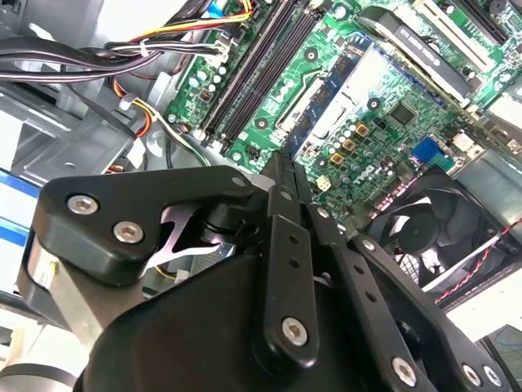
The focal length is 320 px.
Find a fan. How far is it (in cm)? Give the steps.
Pixel: (434, 224)
Edge pixels: (402, 255), (466, 196)
Size in pixels = sqrt((466 - 402)**2 + (255 - 196)**2) = 87 px
Physical size ~ 6.7 cm
Depth = focal length * physical size / size in pixels = 320 * 6.7 / 87 = 24.6 cm
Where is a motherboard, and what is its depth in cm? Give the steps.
Pixel: (373, 90)
Edge pixels: (165, 113), (483, 113)
Size in pixels = 483 - 165 = 318 px
Physical size ~ 26.4 cm
Depth = focal length * physical size / size in pixels = 320 * 26.4 / 318 = 26.6 cm
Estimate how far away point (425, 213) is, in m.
0.265
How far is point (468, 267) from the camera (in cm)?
21.4
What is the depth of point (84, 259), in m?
0.072
